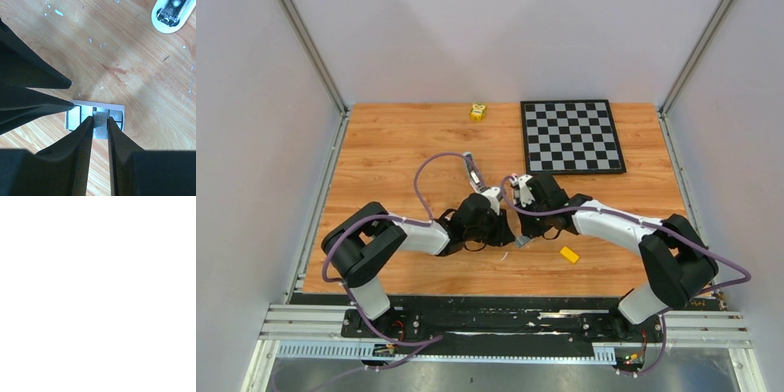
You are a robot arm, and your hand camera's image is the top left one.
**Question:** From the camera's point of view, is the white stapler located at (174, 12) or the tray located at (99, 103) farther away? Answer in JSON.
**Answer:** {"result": "tray"}

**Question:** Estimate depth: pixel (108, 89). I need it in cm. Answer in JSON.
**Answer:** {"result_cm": 17.2}

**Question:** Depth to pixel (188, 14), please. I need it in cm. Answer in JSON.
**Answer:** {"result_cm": 13.1}

